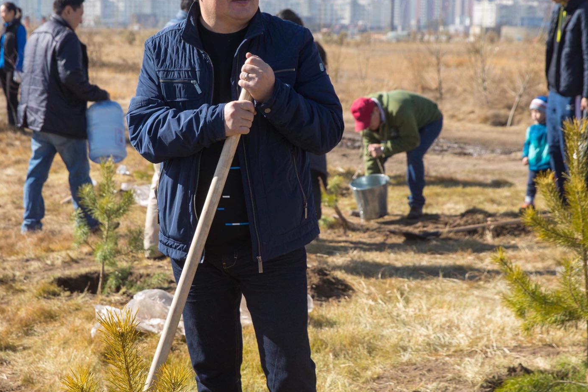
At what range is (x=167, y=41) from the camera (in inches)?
95.6

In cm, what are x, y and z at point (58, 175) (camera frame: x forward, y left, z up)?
(947, 297, 26)

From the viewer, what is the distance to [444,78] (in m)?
20.1

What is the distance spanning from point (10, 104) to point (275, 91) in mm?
10606

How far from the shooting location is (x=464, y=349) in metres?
4.15

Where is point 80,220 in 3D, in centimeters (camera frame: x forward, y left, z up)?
(556, 157, -18)

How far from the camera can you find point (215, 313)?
97.3 inches

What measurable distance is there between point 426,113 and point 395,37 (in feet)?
210

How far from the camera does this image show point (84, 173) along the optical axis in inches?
248

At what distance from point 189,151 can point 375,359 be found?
216 centimetres

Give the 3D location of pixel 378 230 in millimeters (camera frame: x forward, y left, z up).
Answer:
(7023, -786, -315)

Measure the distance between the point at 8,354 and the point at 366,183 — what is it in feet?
13.5

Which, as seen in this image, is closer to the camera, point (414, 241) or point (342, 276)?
point (342, 276)

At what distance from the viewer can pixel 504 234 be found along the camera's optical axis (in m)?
6.85

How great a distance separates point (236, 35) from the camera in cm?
242

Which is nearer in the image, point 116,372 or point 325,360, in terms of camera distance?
point 116,372

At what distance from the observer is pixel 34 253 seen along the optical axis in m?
5.95

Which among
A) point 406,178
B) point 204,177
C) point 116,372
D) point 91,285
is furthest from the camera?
point 406,178

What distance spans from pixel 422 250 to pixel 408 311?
172cm

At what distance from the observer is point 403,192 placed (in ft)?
29.0

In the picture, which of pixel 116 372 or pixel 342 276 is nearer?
pixel 116 372

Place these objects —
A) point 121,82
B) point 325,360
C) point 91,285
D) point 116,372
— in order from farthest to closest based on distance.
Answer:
point 121,82, point 91,285, point 325,360, point 116,372

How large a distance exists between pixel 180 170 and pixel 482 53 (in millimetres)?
16059
